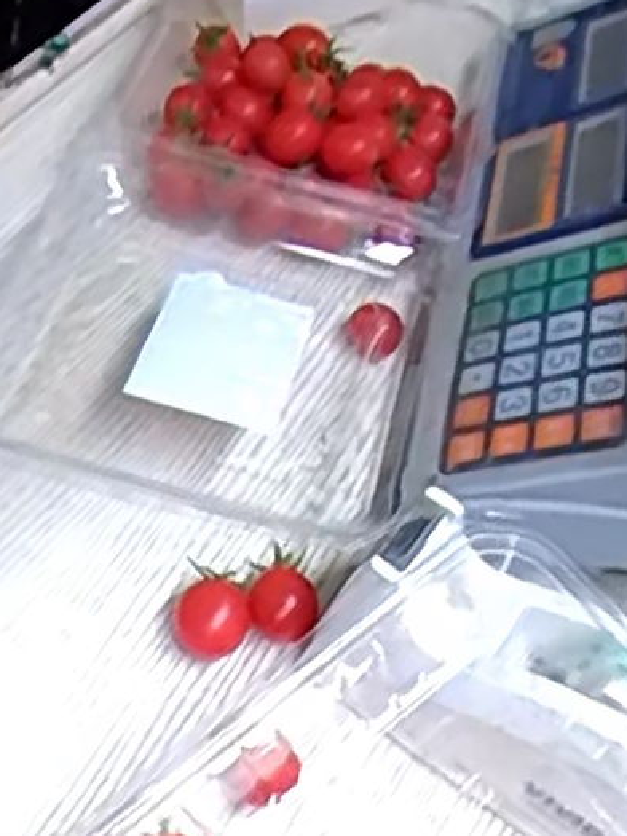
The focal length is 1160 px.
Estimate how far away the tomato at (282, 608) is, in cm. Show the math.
Endpoints: (285, 563), (284, 643)
Physical size ~ 2.9 cm
Size in pixels = sqrt((285 - 284)**2 + (643 - 563)**2) = 80 px
Distance from the camera = focal length * physical size / size in pixels = 1160 * 2.9 / 80 = 42.0 cm
